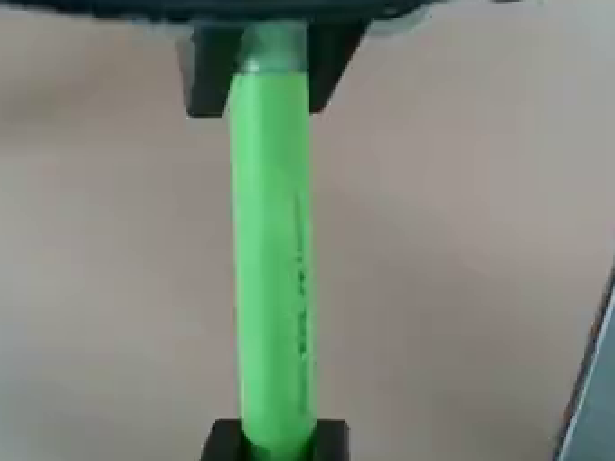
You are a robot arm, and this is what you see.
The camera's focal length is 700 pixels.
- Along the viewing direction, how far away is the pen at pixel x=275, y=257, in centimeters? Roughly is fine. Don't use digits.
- fourteen centimetres
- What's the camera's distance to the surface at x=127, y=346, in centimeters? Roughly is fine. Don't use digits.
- fifty-four centimetres
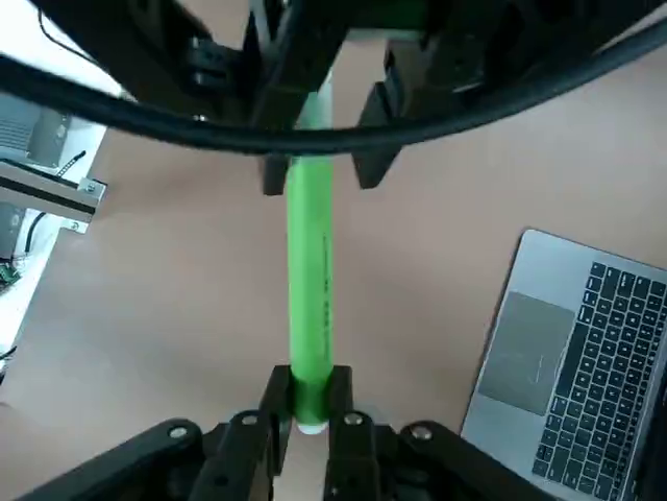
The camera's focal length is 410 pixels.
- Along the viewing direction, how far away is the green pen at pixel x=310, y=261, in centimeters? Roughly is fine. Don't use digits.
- fourteen centimetres
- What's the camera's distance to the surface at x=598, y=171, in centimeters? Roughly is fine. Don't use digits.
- fifty-three centimetres
